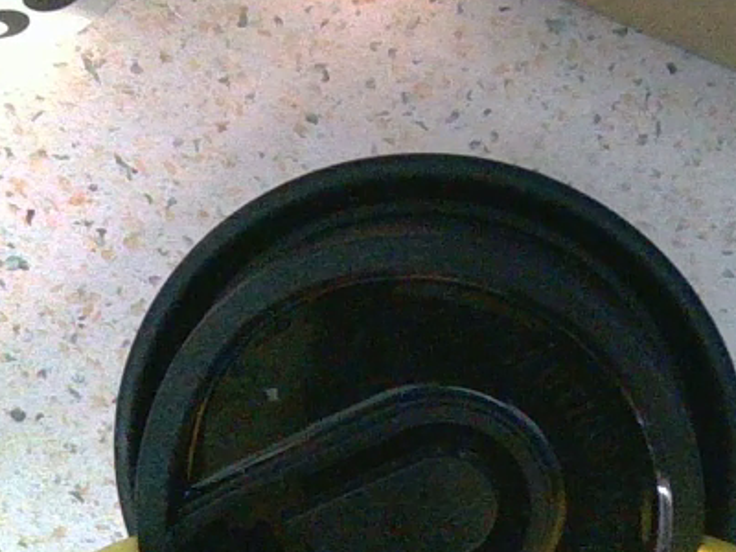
(1) Depth reading at pixel (289, 254) in inches? No need to be exact. Spell it out.
Solution: three inches
(2) What is the depth value of pixel (116, 168) in inches? No need to be exact. Spell it out.
Solution: seven inches
(3) If I'm looking through this camera, how far away is pixel (85, 429) in inches? No need to be exact. Spell it out.
Solution: seven inches
(4) Pick the nearer of pixel (216, 411) and pixel (483, 45).
Solution: pixel (216, 411)
(5) depth of pixel (411, 477)
I need it in inches. No need to be exact. Spell it out.
Solution: three inches
(6) Estimate the camera's range to pixel (648, 379). I need it in inches. No need to be exact. Spell it out.
Solution: three inches
(7) Please compute the straight-line distance between pixel (116, 168) and pixel (411, 477). I need it in inches. No need to be exact. Spell it out.
Solution: five inches
